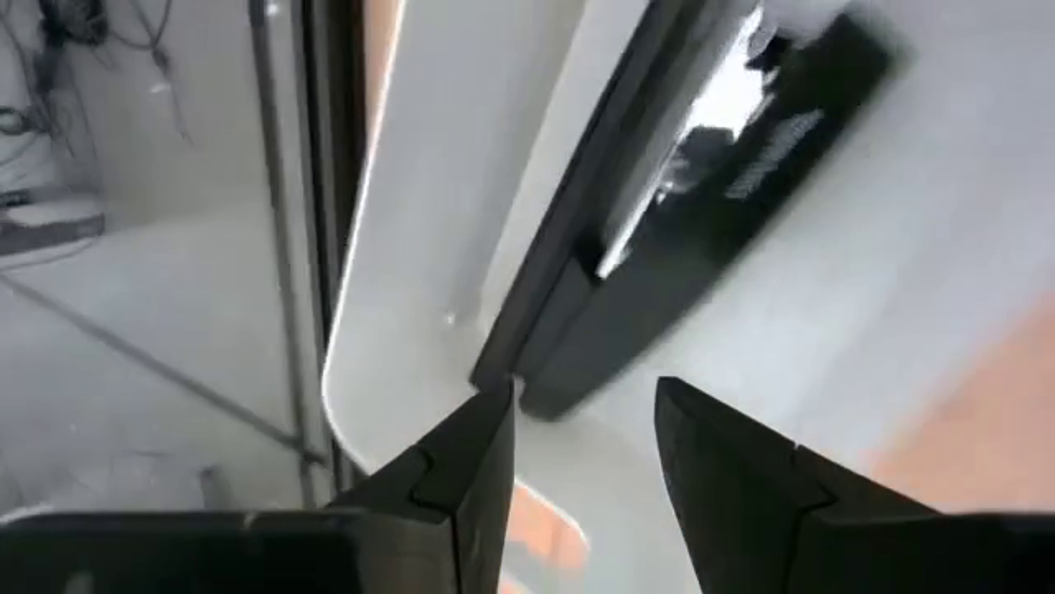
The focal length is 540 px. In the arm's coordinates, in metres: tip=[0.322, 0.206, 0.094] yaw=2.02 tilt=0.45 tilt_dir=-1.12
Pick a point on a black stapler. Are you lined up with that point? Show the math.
Black stapler: at (693, 198)
Spot straight below the gripper: (662, 291)
Gap right in the image ~ 0.008 m
Gap up in the image ~ 0.031 m
Image right, in the arm's axes = (cos(yaw), sin(yaw)) = (cos(2.02), sin(2.02)) = (-0.434, 0.901)
Image up, in the arm's axes = (-sin(yaw), cos(yaw)) = (-0.901, -0.434)
Move = gap right * image right + gap up * image up = 0.008 * (-0.434, 0.901) + 0.031 * (-0.901, -0.434) = (-0.031, -0.006) m
Goal = tip + move = (0.322, 0.206) + (-0.031, -0.006) = (0.291, 0.200) m
Length of the move = sqrt((-0.031)**2 + (-0.006)**2) = 0.032 m
Lined up (within 0.02 m)? 0.032 >= 0.02, so no
